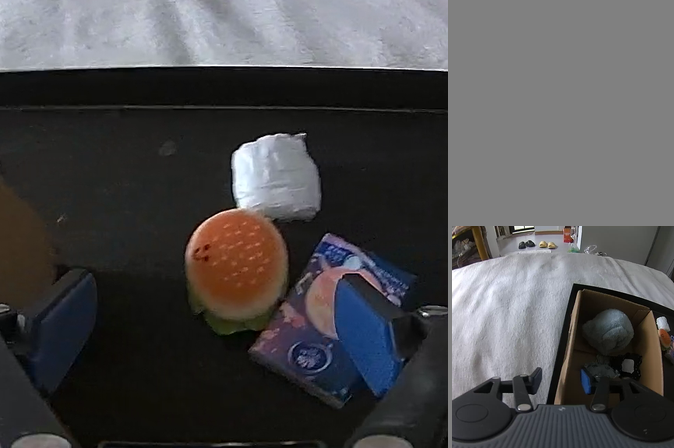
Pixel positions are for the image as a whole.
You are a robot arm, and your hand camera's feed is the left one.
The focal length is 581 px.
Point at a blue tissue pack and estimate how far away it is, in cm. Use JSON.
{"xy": [308, 330], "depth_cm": 25.0}
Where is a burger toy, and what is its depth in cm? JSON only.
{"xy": [237, 272], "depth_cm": 26.1}
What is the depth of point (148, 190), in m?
0.328
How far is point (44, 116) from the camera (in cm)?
36.8
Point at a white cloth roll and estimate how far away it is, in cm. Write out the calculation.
Pixel: (276, 178)
Opposite edges: (231, 181), (319, 174)
Size in the image = √((319 - 231)² + (181 - 174)²) = 88 px
True size ≈ 4.6 cm
Depth = focal length · true size / size in the image = 581 · 4.6 / 88 = 30.4 cm
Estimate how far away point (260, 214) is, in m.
0.286
